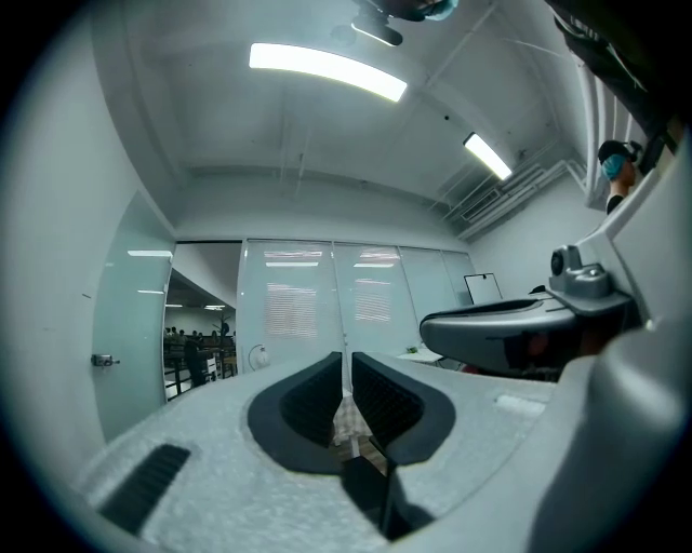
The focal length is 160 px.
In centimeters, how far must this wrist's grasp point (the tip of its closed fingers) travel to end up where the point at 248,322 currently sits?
178.8

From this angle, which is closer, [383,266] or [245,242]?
[245,242]

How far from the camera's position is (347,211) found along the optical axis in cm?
244.3

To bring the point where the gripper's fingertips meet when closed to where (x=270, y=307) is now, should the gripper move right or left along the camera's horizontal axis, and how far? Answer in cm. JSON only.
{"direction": "left", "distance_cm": 81.6}

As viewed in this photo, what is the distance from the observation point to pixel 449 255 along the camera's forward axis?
2.967 metres

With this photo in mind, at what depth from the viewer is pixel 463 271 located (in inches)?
116.93

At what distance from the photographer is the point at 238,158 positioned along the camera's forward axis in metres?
1.698

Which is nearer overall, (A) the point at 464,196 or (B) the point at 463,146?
(B) the point at 463,146

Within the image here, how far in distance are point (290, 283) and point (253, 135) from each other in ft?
6.301

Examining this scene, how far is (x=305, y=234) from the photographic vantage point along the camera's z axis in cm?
206.3

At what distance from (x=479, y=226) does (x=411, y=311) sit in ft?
8.252

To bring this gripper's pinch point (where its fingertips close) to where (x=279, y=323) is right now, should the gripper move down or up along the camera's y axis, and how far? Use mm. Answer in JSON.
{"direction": "down", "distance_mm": 468}

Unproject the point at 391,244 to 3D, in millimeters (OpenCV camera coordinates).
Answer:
(714, -464, 2480)

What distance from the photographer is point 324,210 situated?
2.304 meters

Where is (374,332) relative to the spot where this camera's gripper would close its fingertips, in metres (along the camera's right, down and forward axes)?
(0.336, 0.651, 1.790)

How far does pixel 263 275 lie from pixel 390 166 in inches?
95.03

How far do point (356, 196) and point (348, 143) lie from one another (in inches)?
35.67

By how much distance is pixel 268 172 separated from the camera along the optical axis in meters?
2.126

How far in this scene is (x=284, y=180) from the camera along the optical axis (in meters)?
2.261

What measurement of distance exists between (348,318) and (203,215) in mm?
2290

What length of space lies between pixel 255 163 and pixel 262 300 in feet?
6.150

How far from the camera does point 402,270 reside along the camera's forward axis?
7.852 ft

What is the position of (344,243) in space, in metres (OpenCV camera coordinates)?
(-0.026, -0.424, 2.226)

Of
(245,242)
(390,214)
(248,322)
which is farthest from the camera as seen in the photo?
(390,214)

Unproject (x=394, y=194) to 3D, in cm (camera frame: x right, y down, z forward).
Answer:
(92.7, -154.0, 291.7)

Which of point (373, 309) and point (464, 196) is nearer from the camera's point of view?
point (373, 309)

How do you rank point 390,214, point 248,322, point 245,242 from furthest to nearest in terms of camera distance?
point 390,214 → point 245,242 → point 248,322
